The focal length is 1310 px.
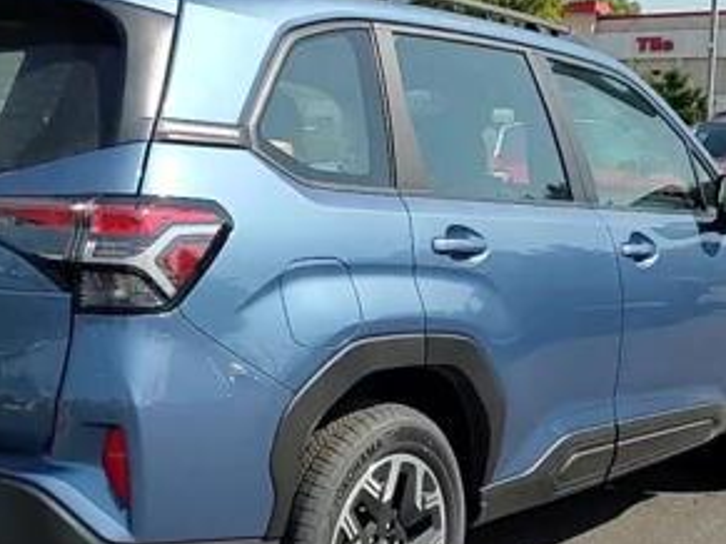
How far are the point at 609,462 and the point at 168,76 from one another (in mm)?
2165

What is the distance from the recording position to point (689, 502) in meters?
5.51

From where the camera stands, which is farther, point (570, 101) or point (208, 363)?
point (570, 101)

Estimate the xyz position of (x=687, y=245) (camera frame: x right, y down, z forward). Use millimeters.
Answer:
(1169, -94, 4813)

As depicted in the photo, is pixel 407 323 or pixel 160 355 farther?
pixel 407 323

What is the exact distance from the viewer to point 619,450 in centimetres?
445

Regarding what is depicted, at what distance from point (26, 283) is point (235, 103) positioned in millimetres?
679

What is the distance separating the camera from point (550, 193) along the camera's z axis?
4218 mm

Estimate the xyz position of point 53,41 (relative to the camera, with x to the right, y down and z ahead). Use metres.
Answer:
(-0.75, -0.56, 3.14)

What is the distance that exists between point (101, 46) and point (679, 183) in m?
2.64

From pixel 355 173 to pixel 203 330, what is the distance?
748 mm

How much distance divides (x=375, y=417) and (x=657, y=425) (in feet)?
5.23

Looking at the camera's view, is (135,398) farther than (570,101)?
No

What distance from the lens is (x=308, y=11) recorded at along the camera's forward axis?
11.4 ft

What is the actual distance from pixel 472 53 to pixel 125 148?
5.05 feet

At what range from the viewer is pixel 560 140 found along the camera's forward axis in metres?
4.37

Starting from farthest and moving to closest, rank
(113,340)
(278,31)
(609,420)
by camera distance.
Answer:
(609,420)
(278,31)
(113,340)

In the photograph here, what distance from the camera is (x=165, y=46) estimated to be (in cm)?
307

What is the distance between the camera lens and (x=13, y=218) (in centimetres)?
287

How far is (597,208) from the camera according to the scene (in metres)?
4.38

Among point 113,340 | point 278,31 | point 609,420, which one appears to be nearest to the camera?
point 113,340

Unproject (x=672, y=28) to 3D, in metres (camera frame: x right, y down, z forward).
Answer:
(14.11, -11.12, 61.08)

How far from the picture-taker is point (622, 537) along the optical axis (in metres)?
5.01
